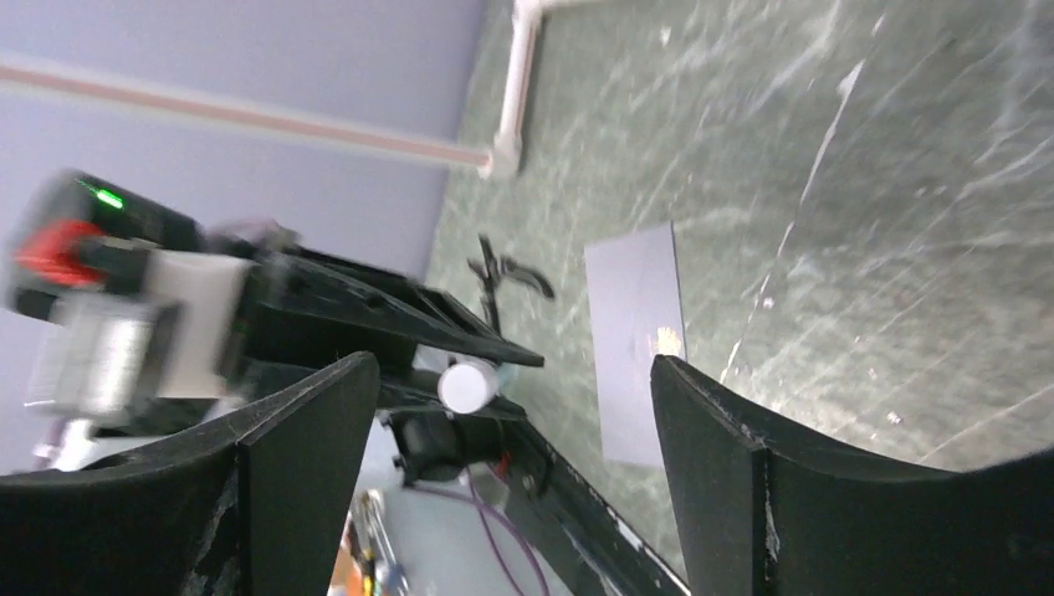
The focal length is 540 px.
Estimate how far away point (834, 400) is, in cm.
37.5
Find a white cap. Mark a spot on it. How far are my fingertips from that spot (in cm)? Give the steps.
Where the fingertips would meet: at (515, 363), depth ~ 14.9 cm
White cap: at (470, 378), depth ~ 21.6 cm
Forward = object depth - fingertip depth = 21.6 - 14.9 = 6.7 cm
Right of the fingertips ~ -2.1 cm
Down from the fingertips ~ 1.4 cm
Distance = sqrt(forward**2 + right**2 + down**2) = sqrt(6.7**2 + (-2.1)**2 + 1.4**2) = 7.2 cm
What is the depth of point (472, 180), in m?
0.733
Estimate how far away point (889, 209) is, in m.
0.350
